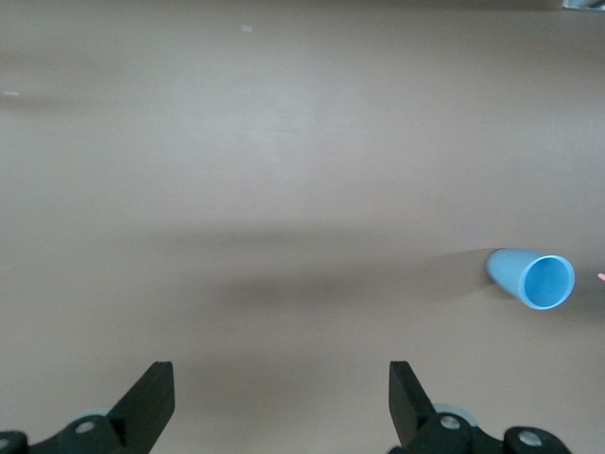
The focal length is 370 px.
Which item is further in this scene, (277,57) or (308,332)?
(308,332)

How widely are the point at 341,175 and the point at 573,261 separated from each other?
1.396 feet

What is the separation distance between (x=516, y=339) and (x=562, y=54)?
46.0cm

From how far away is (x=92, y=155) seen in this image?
508 millimetres

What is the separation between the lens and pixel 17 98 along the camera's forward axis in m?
0.485

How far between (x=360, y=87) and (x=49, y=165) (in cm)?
45.1

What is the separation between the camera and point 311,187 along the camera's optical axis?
546 millimetres

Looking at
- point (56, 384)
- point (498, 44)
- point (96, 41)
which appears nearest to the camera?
point (96, 41)

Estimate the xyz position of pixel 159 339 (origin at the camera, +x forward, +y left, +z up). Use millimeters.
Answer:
(570, 228, -169)

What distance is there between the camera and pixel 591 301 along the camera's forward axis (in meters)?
0.632

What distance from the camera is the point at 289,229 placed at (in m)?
0.555

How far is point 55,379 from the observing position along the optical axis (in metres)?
0.567

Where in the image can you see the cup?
(533, 276)

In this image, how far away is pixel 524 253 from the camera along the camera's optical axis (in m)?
0.539

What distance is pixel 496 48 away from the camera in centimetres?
53.1

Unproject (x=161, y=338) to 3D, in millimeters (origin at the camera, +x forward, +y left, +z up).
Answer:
(570, 225, -167)

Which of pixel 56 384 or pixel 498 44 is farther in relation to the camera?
pixel 56 384

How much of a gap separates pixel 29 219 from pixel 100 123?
0.568ft
